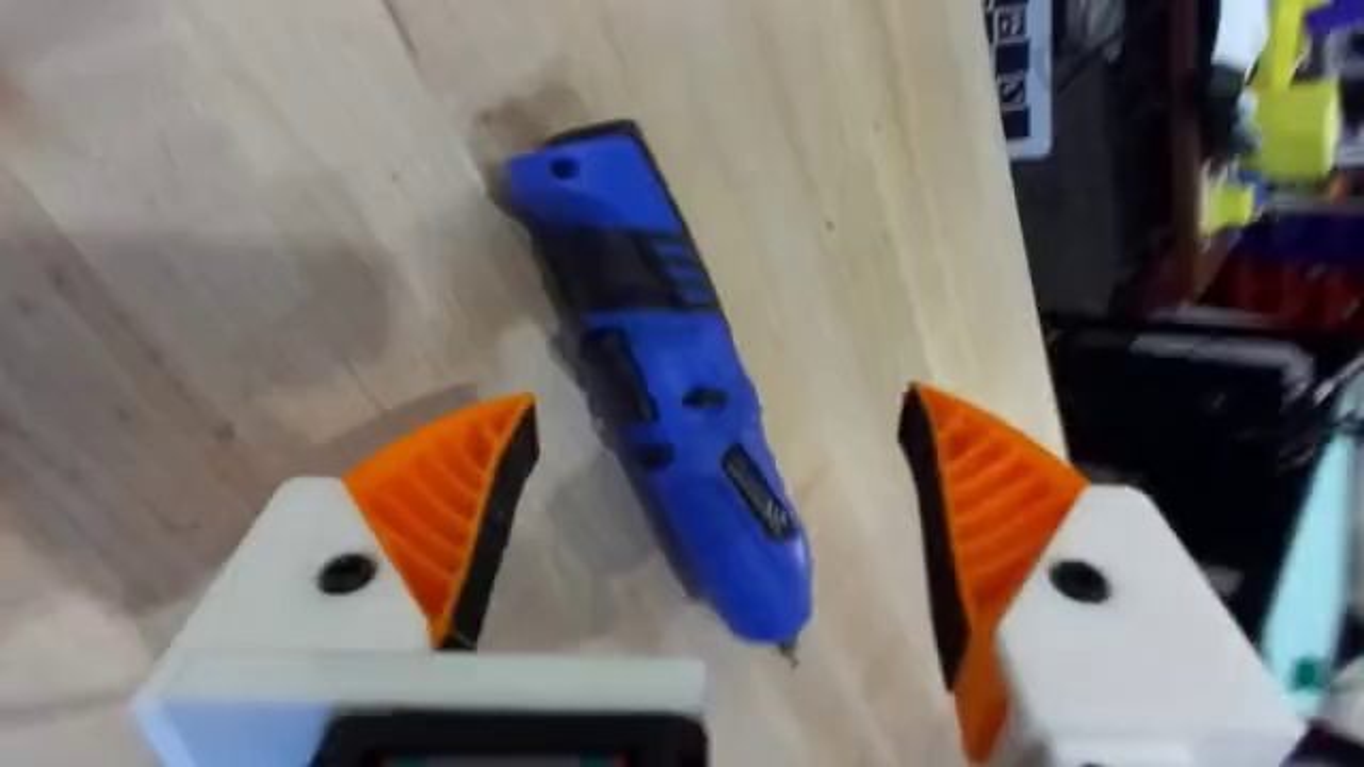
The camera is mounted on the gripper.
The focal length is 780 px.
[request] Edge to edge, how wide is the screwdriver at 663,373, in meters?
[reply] Probably around 0.05 meters.
